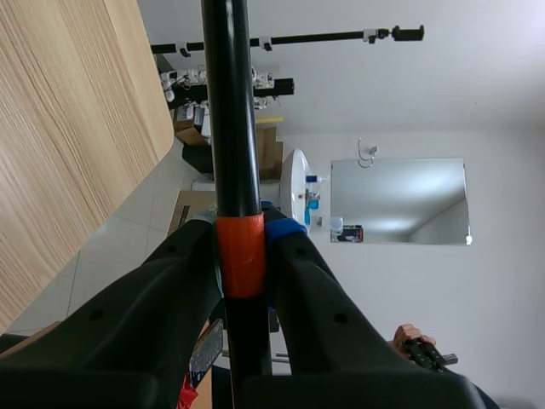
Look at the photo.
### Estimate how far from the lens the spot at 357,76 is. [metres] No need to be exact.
1.9 m, roughly.

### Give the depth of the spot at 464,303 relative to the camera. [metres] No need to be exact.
Looks like 2.1 m.

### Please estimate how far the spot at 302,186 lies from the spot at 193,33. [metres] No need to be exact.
1.1 m

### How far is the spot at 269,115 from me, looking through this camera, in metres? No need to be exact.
Somewhere near 2.3 m.

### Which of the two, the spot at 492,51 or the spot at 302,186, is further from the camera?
The spot at 302,186 is further.

